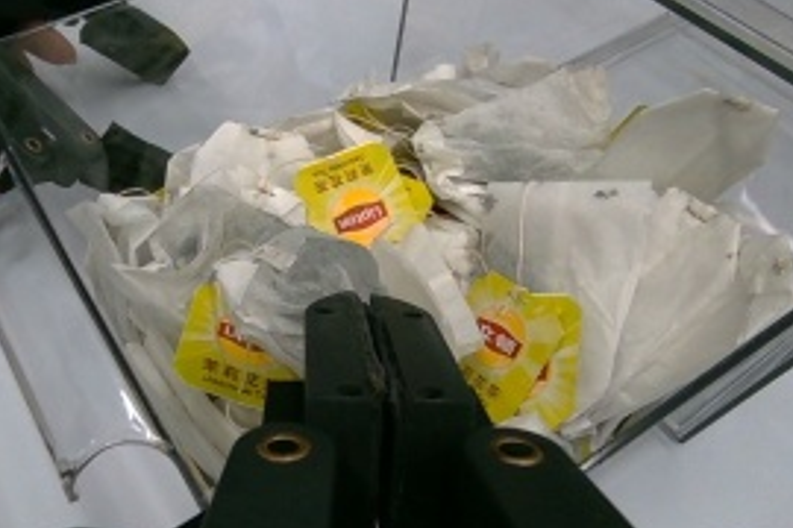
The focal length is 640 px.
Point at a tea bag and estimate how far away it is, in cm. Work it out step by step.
Location: (688, 145)
Endpoints: (673, 187), (690, 94)
Apparent size = sqrt((690 - 673)**2 + (187 - 94)**2) = 95 px
Actual size ~ 2.4 cm
Distance = focal length * actual size / apparent size = 640 * 2.4 / 95 = 16.2 cm
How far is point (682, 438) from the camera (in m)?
0.201
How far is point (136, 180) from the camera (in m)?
0.211
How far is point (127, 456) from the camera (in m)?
0.196
